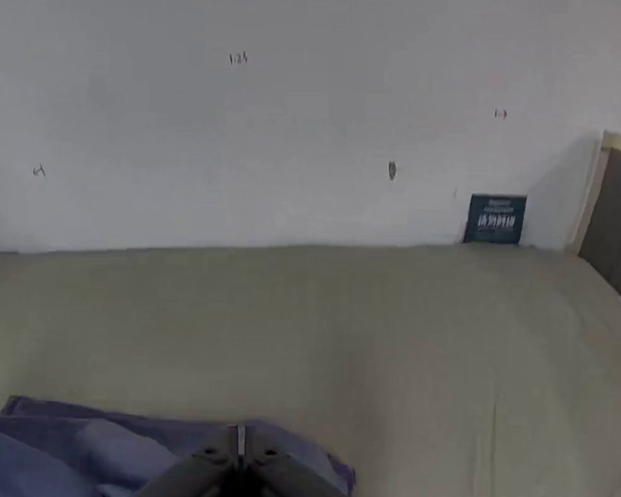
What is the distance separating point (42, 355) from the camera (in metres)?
0.566

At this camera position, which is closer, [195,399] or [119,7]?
[195,399]

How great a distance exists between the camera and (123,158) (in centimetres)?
82.1

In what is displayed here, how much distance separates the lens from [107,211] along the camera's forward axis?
90.3cm

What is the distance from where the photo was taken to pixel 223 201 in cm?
89.6

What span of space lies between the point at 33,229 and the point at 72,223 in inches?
7.31

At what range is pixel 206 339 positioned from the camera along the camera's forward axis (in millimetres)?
633

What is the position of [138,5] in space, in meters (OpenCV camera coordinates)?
(-0.357, -0.560, 0.618)

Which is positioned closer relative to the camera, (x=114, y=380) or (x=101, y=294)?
(x=114, y=380)

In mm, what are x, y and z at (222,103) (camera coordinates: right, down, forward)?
(-192, -337, 761)

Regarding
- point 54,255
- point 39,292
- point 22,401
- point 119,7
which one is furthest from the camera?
point 54,255

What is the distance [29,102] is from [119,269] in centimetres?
54.8

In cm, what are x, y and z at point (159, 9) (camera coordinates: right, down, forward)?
(-30.6, -54.3, 62.9)

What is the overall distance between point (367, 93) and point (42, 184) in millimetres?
940

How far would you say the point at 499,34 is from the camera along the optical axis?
0.663 metres

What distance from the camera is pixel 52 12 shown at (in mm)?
589

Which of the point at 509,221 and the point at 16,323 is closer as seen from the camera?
the point at 16,323

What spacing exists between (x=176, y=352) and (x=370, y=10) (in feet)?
2.628

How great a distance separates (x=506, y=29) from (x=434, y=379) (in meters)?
0.767

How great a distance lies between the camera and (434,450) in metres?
0.438

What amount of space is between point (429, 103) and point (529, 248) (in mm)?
485

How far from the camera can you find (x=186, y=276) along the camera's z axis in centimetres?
81.1

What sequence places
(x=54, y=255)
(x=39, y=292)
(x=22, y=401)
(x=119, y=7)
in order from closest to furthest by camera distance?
(x=22, y=401) → (x=119, y=7) → (x=39, y=292) → (x=54, y=255)
